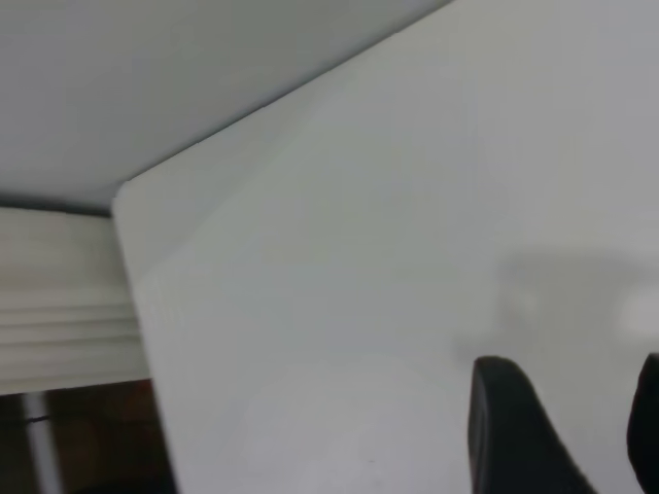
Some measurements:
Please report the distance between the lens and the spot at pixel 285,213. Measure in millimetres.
Roughly 668 millimetres from the viewpoint.

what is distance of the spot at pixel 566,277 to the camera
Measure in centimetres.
Its depth is about 54.9 centimetres.

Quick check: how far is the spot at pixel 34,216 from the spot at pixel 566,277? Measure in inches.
Close to 24.2 inches.

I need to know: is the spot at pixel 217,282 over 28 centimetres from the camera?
Yes

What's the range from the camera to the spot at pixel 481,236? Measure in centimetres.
Maybe 58.1 centimetres.

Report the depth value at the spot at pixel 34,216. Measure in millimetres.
776 millimetres from the camera.

